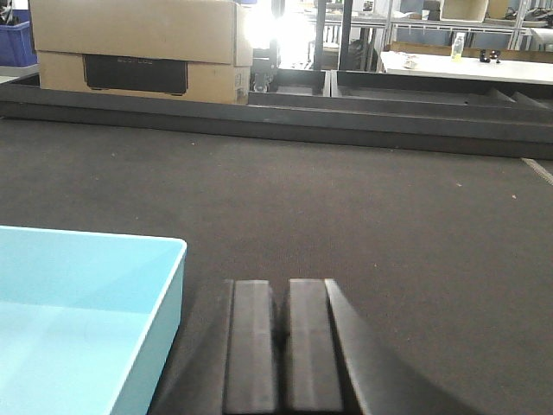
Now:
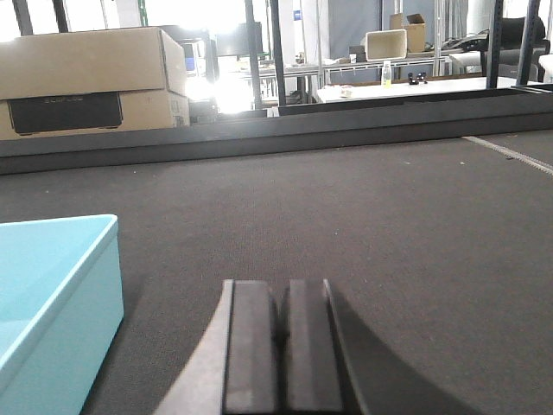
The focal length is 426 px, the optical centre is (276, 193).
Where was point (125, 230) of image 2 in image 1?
[182, 218]
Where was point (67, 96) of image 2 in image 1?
[139, 59]
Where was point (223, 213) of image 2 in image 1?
[272, 215]
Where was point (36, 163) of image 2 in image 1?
[103, 117]
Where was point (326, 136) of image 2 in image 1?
[381, 135]
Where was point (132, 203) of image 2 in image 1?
[190, 185]
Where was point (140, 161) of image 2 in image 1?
[198, 129]
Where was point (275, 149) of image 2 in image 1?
[328, 139]
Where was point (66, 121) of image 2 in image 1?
[135, 82]
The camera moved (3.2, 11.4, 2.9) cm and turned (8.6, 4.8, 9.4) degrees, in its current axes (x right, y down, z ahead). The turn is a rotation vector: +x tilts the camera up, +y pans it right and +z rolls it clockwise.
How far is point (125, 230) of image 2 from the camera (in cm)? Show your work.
In image 1: (182, 218)
Lens distortion: small
Corrected for the turn = (182, 218) rotated by (-8.6, -4.8, -9.4) degrees = (152, 303)
Shift in y = 303 - 230 = 73 px
Pixels from centre = 303 - 193 = 110 px
Depth = (focal length * move down - pixels from centre * move ahead) / shift = (426 * 11.4 - 110 * 2.9) / 73 = (4856.4 - 319) / 73 = 4537.4 / 73 = 62.2 cm
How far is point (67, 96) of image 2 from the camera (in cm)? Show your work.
In image 1: (139, 59)
Lens distortion: small
Corrected for the turn = (139, 59) rotated by (-8.6, -4.8, -9.4) degrees = (88, 150)
Shift in y = 150 - 96 = 54 px
Pixels from centre = 150 - 193 = -43 px
Depth = (focal length * move down - pixels from centre * move ahead) / shift = (426 * 11.4 - (-43) * 2.9) / 54 = (4856.4 - (-124.7)) / 54 = 4981.1 / 54 = 92.2 cm
